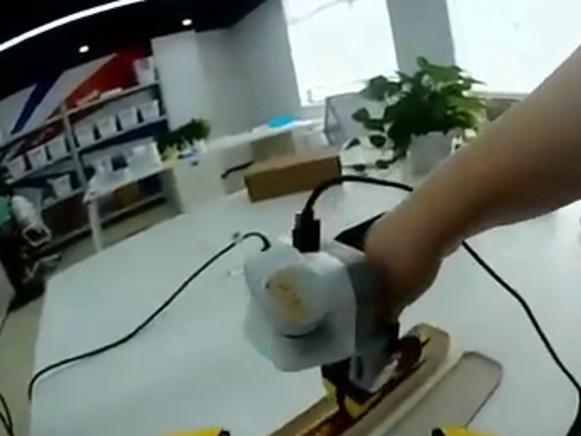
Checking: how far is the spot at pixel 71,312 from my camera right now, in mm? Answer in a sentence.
The z-distance from the camera to the spot at pixel 71,312 is 699 millimeters.
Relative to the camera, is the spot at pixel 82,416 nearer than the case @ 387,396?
No
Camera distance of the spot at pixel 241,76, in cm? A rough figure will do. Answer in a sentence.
The distance between the lens and the spot at pixel 241,76 is 587 centimeters.
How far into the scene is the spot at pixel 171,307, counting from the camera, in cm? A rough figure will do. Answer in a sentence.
In camera coordinates, the spot at pixel 171,307 has a depth of 61 centimeters.
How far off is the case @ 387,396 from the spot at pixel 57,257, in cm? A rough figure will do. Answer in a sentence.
Measured point to point, the spot at pixel 57,257 and the case @ 387,396 are 512 centimeters apart.
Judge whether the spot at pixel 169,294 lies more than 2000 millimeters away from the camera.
No
